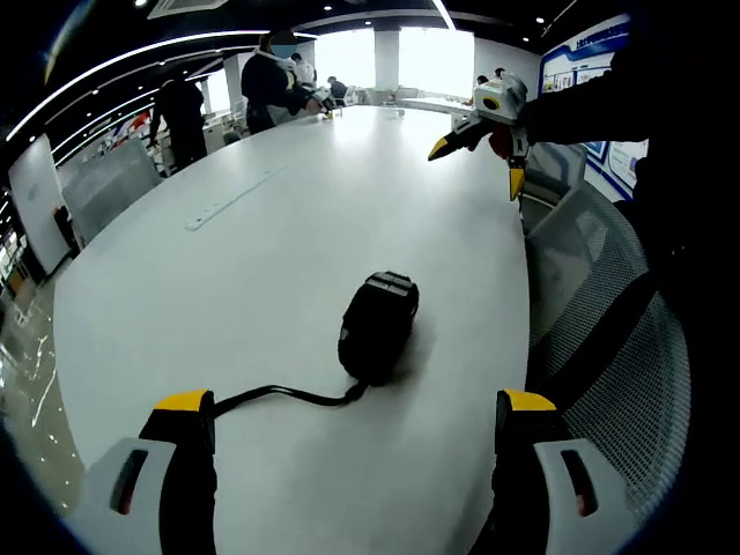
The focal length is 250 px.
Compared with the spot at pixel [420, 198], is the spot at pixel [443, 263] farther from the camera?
no
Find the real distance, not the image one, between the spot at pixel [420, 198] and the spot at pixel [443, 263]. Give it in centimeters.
around 18.9 centimeters
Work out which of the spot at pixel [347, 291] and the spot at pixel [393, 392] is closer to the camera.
the spot at pixel [393, 392]
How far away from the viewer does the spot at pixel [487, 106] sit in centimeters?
around 26.0 centimeters
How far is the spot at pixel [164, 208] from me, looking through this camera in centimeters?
around 50.8 centimeters
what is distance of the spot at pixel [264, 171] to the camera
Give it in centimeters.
around 59.4 centimeters
